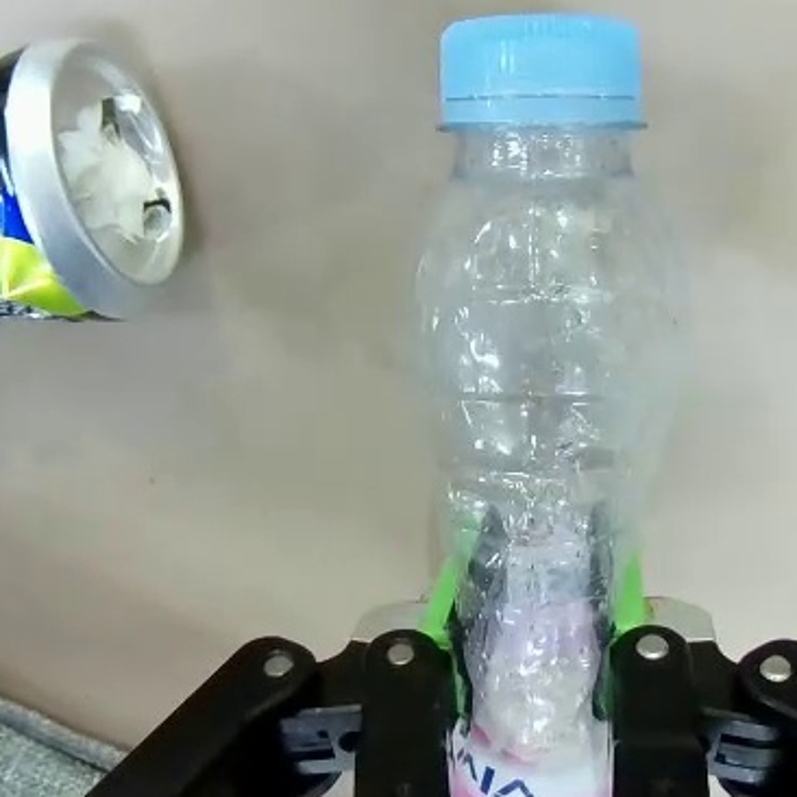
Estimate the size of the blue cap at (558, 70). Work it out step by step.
True span ≈ 2.8 cm
Edges: (440, 70), (639, 70)
Span in the image = 639 − 440 = 199 px
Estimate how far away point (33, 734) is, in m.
0.185
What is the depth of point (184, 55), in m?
0.140
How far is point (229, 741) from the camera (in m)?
0.085
